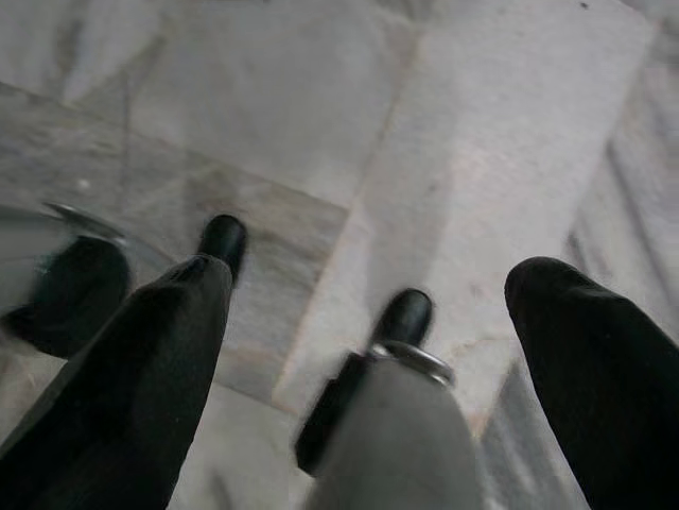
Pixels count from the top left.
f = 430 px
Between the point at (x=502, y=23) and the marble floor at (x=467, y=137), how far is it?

approximately 6.5 inches

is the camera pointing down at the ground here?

yes, it is

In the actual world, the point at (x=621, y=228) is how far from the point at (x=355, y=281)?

approximately 15.0 inches

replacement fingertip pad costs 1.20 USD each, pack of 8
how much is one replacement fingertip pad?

One replacement fingertip pad costs 1.20 USD.

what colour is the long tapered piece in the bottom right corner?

black

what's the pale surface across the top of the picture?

a tiled stone floor

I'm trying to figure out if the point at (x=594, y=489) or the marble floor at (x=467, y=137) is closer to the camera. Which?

the point at (x=594, y=489)

